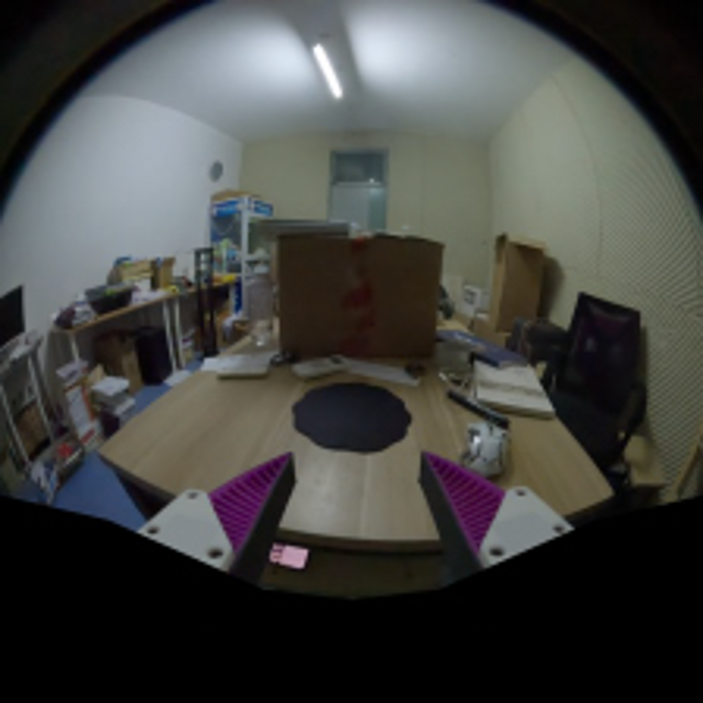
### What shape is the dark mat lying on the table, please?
It is roughly round with a wavy, scalloped edge.

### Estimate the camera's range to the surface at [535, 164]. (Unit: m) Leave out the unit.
1.71

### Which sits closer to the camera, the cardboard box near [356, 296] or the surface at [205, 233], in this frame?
cardboard box near [356, 296]

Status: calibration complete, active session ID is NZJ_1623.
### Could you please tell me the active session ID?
It is NZJ_1623.

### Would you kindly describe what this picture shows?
It shows a cluttered room seen through a wide-angle lens, with two purple-ribbed gripper fingers in front of a wooden table that holds a dark mat, a large cardboard box and various other items.

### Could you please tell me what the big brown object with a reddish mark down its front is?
It is a cardboard box.

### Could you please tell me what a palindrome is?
A palindrome is a word or phrase that reads the same forwards and backwards, such as "level".

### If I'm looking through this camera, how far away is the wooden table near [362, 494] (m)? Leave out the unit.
0.29

